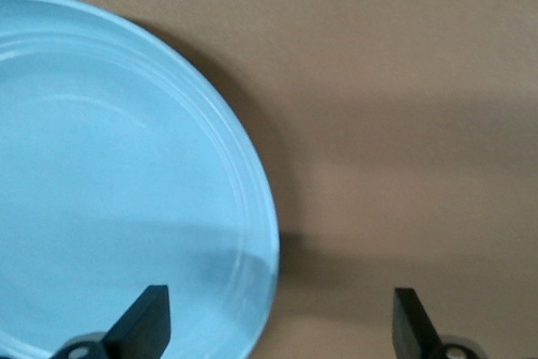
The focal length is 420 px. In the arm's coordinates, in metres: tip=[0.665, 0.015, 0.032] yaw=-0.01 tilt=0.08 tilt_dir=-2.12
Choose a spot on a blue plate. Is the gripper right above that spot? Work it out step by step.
Blue plate: pixel (118, 182)
Spot straight below the gripper: (291, 263)
Gap right in the picture ≈ -0.075 m
Gap up in the picture ≈ 0.041 m
Picture right, in the arm's axes = (cos(yaw), sin(yaw)) = (cos(-0.01), sin(-0.01)) = (1.000, -0.010)
Picture up, in the arm's axes = (-sin(yaw), cos(yaw)) = (0.010, 1.000)
Move = gap right × picture right + gap up × picture up = -0.075 × (1.000, -0.010) + 0.041 × (0.010, 1.000) = (-0.075, 0.042) m
Target = tip + move = (0.665, 0.015) + (-0.075, 0.042) = (0.590, 0.057) m
Length of the move = √((-0.075)² + 0.042²) = 0.086 m
Lined up (within 0.02 m)? 0.086 ≥ 0.02, so no
